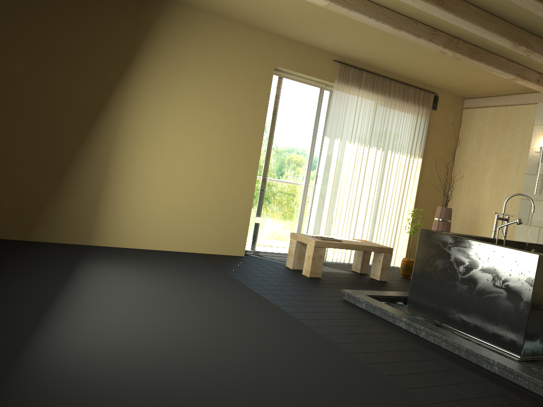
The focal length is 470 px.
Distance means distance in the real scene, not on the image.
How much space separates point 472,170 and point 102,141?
5124 millimetres

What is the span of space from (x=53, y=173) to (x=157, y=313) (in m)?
2.34

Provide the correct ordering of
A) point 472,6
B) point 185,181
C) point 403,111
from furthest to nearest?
point 403,111 > point 185,181 > point 472,6

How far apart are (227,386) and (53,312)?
1.21 meters

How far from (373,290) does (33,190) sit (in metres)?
3.53

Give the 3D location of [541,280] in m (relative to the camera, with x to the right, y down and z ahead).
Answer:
(1.81, 0.56, 3.16)

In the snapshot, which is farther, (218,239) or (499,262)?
(218,239)

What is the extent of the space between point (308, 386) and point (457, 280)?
1.91 m

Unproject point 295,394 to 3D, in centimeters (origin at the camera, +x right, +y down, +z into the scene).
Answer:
(11, 91, 216)

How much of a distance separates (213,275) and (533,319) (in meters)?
2.60

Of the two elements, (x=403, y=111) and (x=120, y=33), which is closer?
(x=120, y=33)

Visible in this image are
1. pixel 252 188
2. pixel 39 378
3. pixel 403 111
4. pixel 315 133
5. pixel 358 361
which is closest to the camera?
pixel 39 378

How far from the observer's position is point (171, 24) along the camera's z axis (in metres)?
4.98

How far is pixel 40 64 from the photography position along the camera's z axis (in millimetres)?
4447

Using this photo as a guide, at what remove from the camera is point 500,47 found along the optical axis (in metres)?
4.78

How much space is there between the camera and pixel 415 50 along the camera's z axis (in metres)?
5.29

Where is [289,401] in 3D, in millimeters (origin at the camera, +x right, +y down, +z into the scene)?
(81, 906, 2071)

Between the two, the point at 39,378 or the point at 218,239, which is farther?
the point at 218,239

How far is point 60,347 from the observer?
225 centimetres

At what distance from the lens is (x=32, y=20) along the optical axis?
4375mm

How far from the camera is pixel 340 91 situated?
19.8ft

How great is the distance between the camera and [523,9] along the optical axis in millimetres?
3834

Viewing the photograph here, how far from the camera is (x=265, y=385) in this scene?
2.20 m
